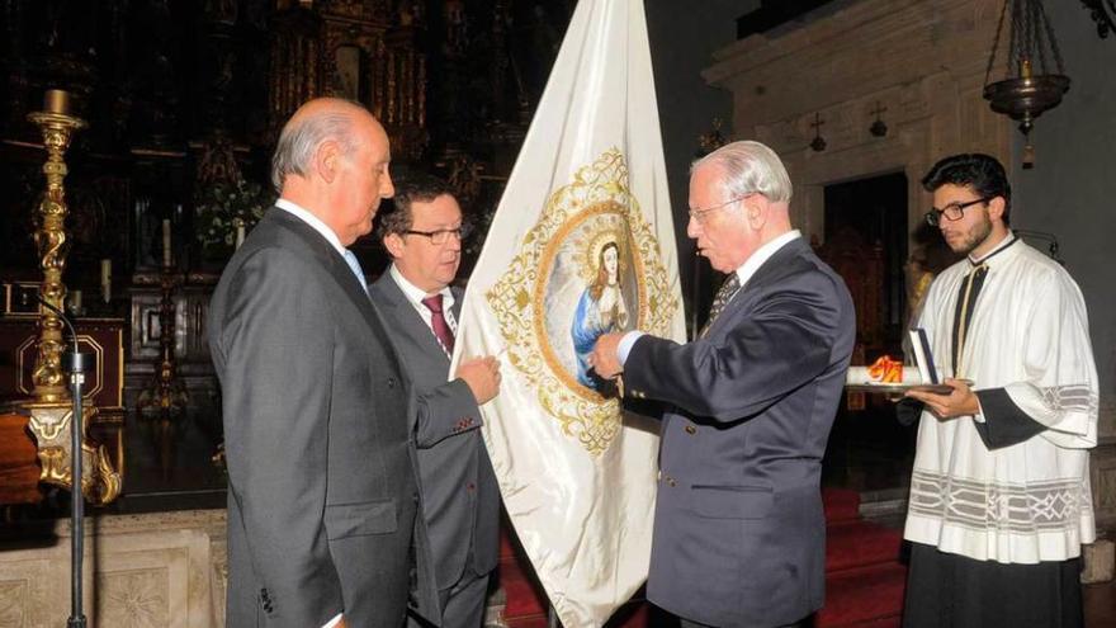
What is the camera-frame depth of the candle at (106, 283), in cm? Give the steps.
Opposite edges: (106, 258), (106, 303)
Actual size parallel to the image plane ≈ 33.8 cm
Size in the image = 303 - 258 = 45 px
Focal length ≈ 900 px
Depth = focal length * actual size / size in the image = 900 * 33.8 / 45 = 676.0 cm
